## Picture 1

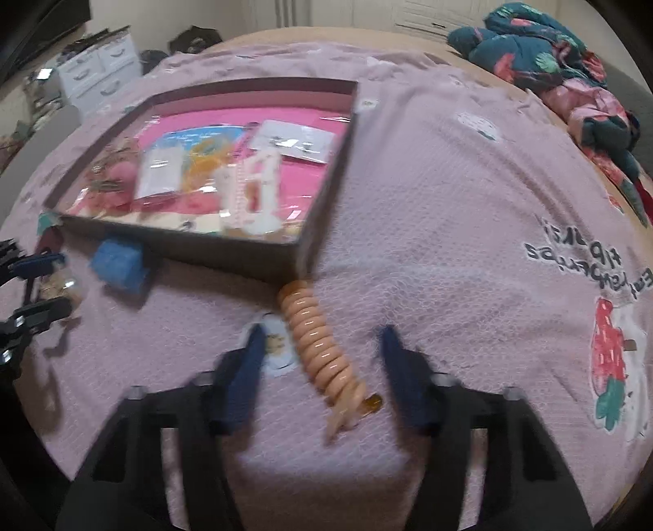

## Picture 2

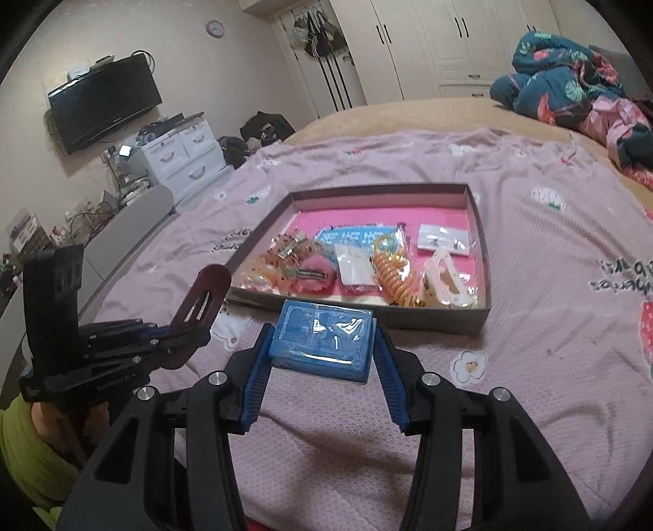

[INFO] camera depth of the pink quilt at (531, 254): 21.4 cm
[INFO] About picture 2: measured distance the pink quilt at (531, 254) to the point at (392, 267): 17.3 cm
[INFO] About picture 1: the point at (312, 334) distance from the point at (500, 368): 9.8 cm
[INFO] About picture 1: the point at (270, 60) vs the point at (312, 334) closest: the point at (312, 334)
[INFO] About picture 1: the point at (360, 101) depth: 23.5 cm
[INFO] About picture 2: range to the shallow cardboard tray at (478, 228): 24.2 cm
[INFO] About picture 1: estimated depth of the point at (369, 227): 14.7 cm
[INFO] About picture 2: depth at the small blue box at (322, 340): 9.8 cm
